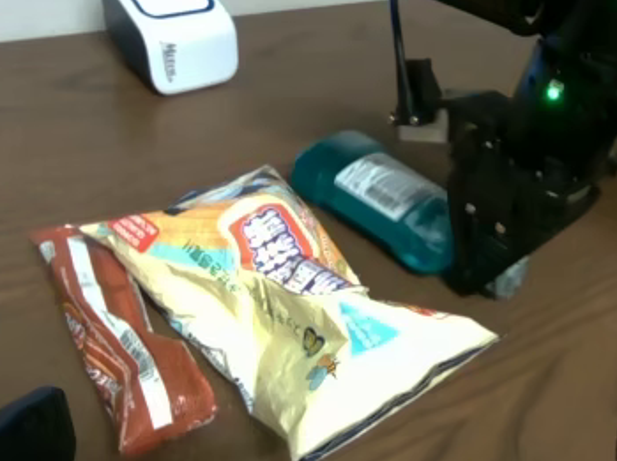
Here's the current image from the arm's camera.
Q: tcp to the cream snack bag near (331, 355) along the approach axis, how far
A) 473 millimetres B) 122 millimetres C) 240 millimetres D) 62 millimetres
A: B
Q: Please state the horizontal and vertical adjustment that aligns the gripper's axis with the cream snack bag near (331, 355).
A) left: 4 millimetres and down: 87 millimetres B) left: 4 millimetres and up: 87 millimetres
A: A
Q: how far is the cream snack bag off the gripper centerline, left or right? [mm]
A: Left: 4 millimetres.
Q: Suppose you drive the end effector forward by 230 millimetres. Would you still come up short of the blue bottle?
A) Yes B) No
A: A
